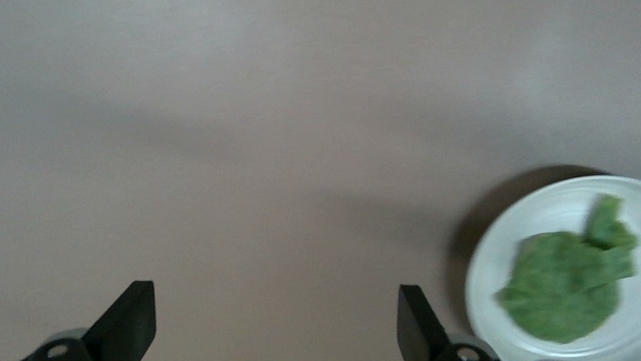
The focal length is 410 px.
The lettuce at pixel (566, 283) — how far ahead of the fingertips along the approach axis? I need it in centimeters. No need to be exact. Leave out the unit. 19
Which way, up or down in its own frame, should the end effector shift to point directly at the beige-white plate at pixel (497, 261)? down
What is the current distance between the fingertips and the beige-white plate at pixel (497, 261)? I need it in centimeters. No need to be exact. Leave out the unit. 27
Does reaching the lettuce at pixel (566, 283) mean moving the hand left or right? right
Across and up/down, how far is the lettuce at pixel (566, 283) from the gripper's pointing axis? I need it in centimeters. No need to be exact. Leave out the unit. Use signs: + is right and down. (24, 7)
